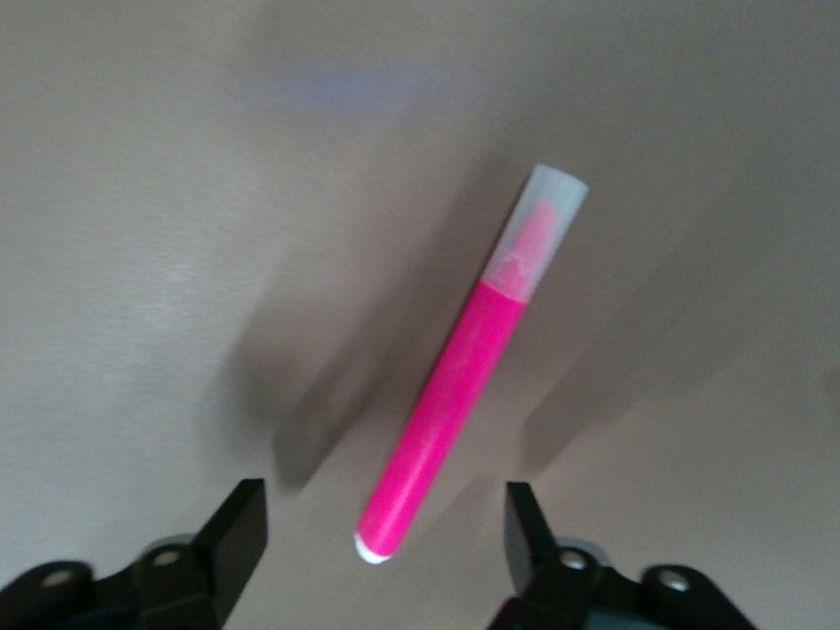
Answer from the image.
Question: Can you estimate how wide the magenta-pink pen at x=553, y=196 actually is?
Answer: 1.6 cm wide.

